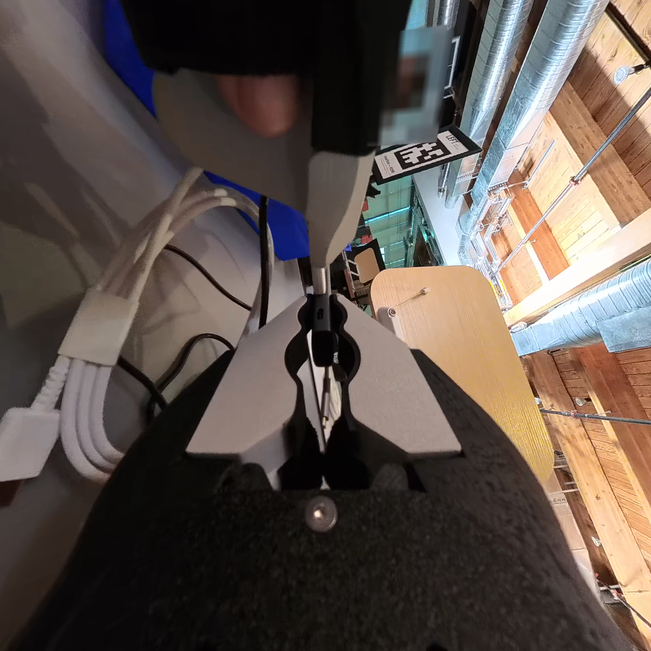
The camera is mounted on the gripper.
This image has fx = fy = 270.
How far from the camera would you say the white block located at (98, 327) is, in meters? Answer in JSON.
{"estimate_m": 0.084}
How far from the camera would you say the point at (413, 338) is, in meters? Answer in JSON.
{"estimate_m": 0.393}
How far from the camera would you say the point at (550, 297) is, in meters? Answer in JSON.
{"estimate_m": 3.294}
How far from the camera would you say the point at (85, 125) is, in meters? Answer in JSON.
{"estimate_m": 0.130}
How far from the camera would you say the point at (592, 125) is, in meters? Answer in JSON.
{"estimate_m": 2.770}
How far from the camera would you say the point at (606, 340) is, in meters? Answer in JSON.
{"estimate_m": 2.260}
